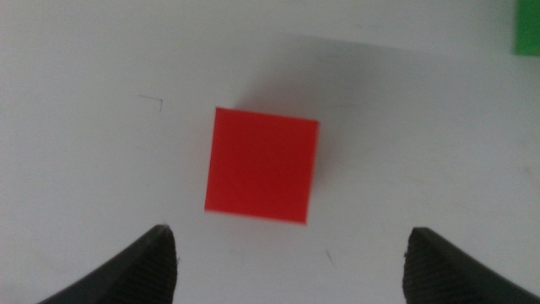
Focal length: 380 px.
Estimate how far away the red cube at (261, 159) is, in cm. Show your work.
Physical span ≈ 4.8 cm
Opposite edges: (254, 216), (268, 114)
Span in pixels = √((268 − 254)² + (216 − 114)²) = 103 px
Distance from the camera = focal length × physical span ÷ span in pixels = 380 × 4.8 ÷ 103 = 17.7 cm
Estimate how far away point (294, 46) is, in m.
0.23
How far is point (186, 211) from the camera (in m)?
0.23
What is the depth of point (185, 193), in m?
0.23
